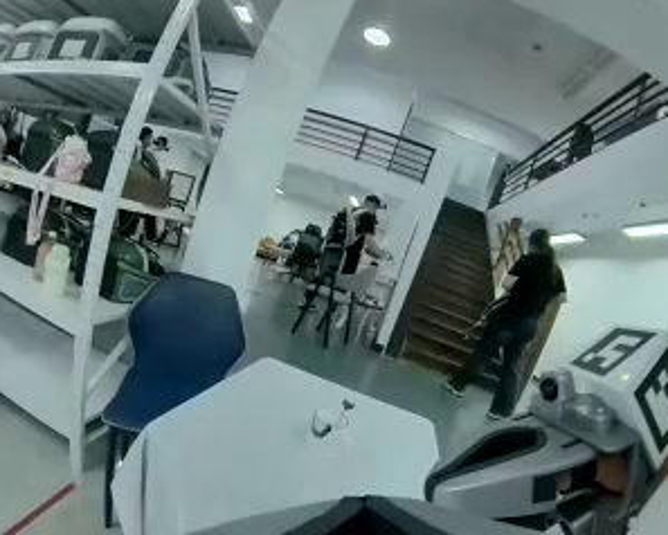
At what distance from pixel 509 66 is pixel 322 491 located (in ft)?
26.418

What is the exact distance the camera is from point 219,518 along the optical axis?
53.8 cm

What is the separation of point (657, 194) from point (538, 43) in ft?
13.356

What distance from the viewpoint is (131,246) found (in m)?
1.384

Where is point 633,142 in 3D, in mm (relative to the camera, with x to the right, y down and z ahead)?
(2743, -1323, 2510)

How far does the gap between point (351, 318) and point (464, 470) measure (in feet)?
10.379

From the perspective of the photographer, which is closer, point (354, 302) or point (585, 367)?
point (585, 367)

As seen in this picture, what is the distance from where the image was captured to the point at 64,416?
3.708 ft

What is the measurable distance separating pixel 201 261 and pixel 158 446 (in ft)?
3.219

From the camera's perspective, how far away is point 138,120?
1.009 m

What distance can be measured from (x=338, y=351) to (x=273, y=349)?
2.219 feet

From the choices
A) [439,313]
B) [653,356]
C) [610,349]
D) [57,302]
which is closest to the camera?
[653,356]

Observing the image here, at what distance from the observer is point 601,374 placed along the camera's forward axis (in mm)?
171

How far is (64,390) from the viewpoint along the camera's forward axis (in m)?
1.285

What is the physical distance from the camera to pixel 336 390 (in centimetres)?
108.8

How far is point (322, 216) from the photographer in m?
6.745

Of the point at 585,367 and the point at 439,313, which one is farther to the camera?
the point at 439,313

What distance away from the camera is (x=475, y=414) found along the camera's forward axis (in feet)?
8.118

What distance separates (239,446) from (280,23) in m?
1.665

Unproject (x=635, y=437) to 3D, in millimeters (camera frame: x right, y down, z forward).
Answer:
(172, 91, 133)

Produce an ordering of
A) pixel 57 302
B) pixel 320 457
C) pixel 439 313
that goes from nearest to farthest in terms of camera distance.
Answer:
pixel 320 457
pixel 57 302
pixel 439 313

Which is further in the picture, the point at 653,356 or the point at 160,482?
the point at 160,482

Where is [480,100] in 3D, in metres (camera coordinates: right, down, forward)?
(2.845, -3.500, 6.382)
